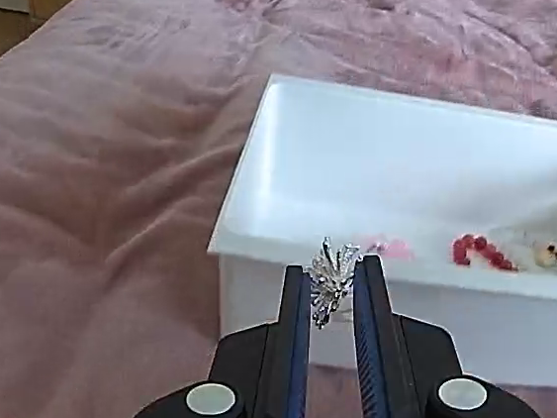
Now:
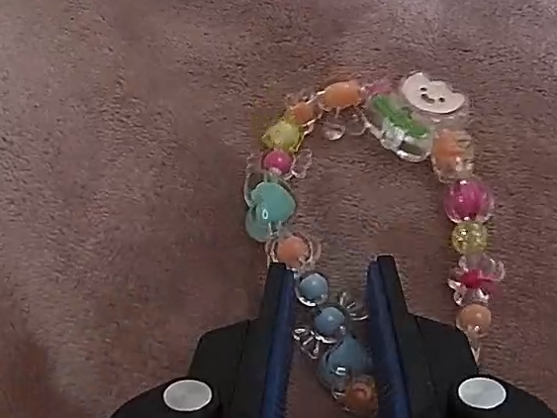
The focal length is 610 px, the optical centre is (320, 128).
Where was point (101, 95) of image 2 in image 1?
out of view
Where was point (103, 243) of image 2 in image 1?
out of view
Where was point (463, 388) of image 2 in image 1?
on the gripper
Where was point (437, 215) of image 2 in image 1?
out of view
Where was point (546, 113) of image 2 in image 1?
out of view
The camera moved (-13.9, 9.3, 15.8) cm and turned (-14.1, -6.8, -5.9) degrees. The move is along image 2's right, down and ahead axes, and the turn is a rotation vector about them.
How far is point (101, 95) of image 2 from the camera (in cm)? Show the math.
Match in image 1: out of view, so can't triangulate
Depth ≈ 14.0 cm
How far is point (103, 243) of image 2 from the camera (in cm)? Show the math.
Match in image 1: out of view, so can't triangulate
Depth ≈ 12.0 cm
